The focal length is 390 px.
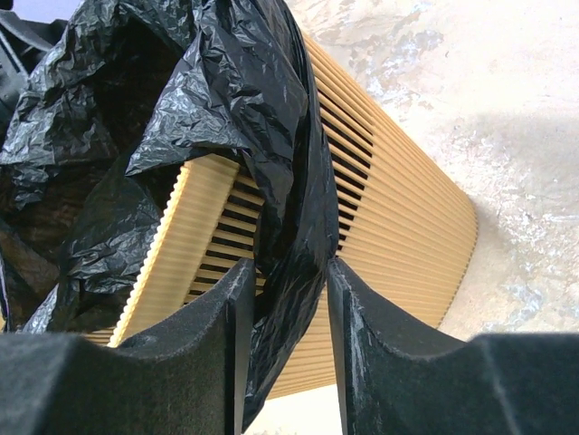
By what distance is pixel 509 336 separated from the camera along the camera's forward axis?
34mm

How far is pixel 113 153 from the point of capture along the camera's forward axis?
0.932ft

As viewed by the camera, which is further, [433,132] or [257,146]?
[433,132]

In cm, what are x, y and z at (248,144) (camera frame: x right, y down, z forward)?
(-1.2, -2.2, 11.9)

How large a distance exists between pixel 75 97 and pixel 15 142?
2.04 inches

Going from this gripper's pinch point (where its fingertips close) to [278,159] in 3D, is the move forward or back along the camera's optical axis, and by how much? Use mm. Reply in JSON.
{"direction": "back", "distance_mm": 18}

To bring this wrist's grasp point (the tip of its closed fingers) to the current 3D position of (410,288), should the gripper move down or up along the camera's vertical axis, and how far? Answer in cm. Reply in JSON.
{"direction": "down", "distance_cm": 2.2}

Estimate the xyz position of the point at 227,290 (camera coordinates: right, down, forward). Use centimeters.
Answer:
(-1.7, 2.0, 10.6)

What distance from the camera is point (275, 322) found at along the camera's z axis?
0.485 ft

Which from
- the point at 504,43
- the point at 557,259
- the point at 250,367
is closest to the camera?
the point at 250,367

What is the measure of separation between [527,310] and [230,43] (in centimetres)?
30.4

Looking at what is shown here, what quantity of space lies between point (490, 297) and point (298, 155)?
10.41 inches

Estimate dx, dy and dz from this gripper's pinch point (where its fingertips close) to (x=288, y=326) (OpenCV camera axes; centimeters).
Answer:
(-0.1, 1.4, 0.5)

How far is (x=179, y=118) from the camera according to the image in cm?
12.2

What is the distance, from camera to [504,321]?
0.316 m

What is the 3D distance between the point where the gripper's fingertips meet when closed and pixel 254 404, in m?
0.047

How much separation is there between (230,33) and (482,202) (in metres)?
0.299

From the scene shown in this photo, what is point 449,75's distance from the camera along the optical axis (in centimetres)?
40.6

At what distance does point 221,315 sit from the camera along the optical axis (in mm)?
90

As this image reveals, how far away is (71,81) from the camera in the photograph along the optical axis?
25.9 cm

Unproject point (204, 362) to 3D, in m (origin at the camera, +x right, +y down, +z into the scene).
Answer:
(-0.013, 0.023, 0.062)

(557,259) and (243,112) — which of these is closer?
(243,112)

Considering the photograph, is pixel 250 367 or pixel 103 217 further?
pixel 103 217

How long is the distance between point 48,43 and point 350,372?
41.8cm

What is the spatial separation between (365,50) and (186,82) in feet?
1.409

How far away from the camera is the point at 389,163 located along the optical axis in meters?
0.217

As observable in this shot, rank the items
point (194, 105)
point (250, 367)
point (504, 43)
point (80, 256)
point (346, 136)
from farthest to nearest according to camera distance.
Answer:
point (504, 43), point (80, 256), point (346, 136), point (250, 367), point (194, 105)
